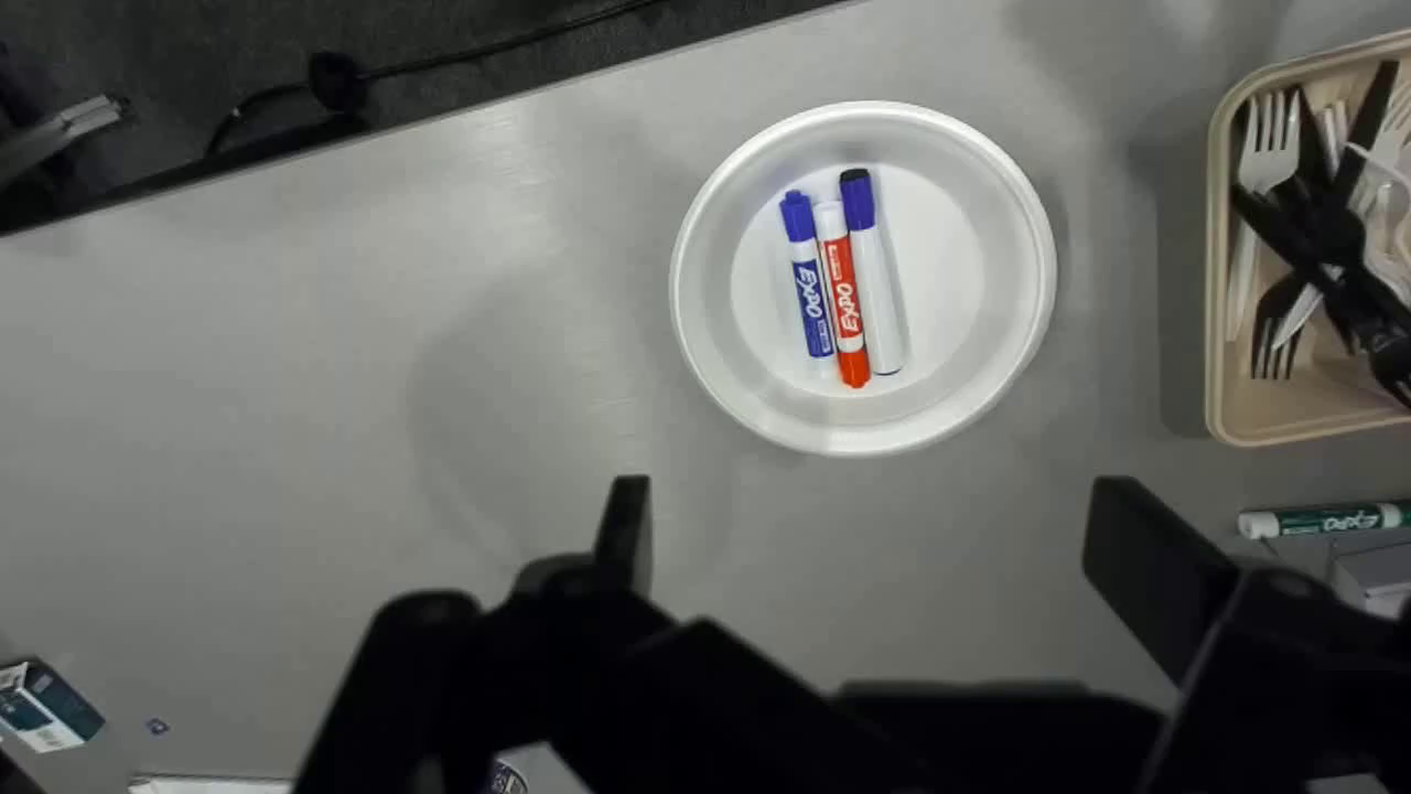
### Does the plate surpass 17cm in width?
Yep.

### Which has the larger depth value, the plate or the table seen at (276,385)?
The table.

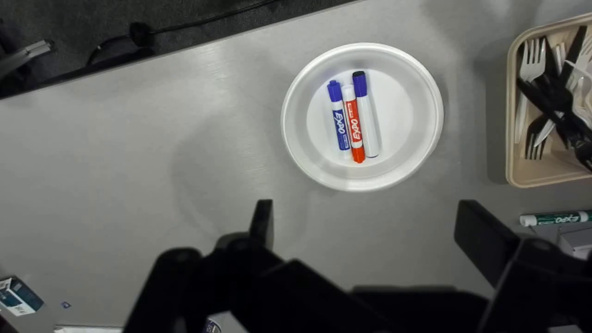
### Does the white plate surpass 9cm in width?
Yep.

### Which has the larger depth value, the grey-white table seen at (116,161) or the dark blue cap?
The grey-white table.

